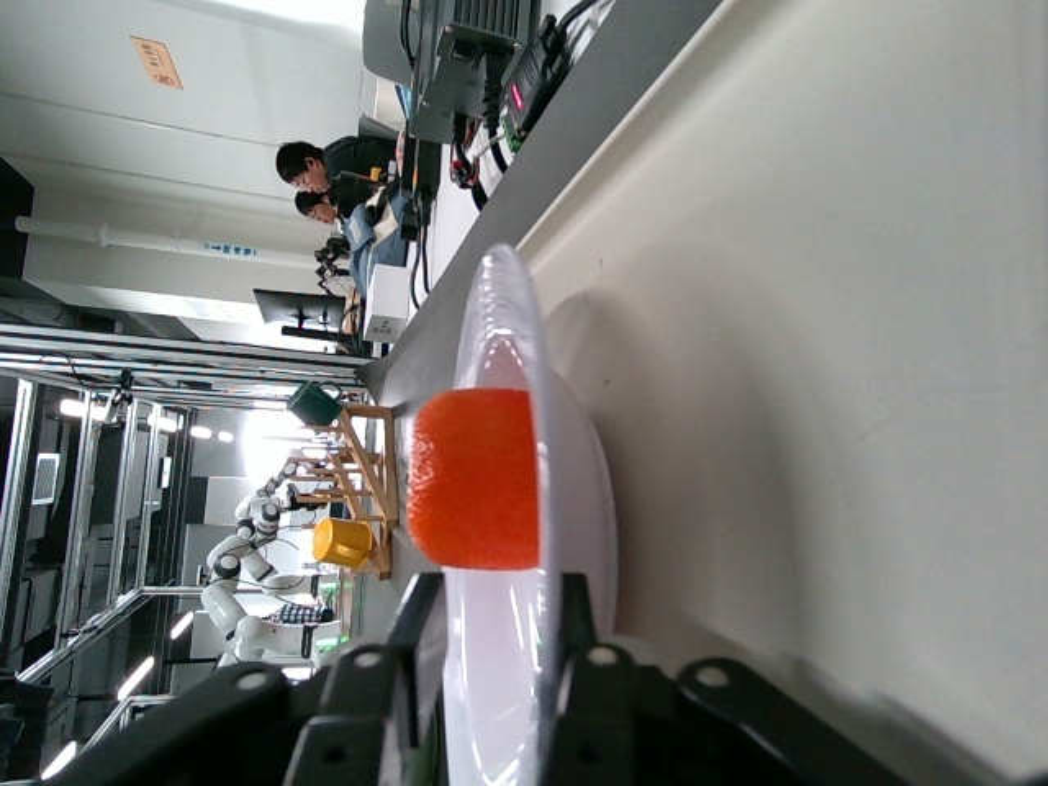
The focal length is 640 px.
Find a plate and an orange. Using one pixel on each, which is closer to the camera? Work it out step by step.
Plate: pixel (503, 613), depth: about 27.7 cm
Orange: pixel (470, 482), depth: about 18.1 cm
Comparison: 18.1 < 27.7
Closer to the camera: orange
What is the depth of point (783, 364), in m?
0.136
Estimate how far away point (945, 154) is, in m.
0.103
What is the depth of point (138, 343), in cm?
130.1
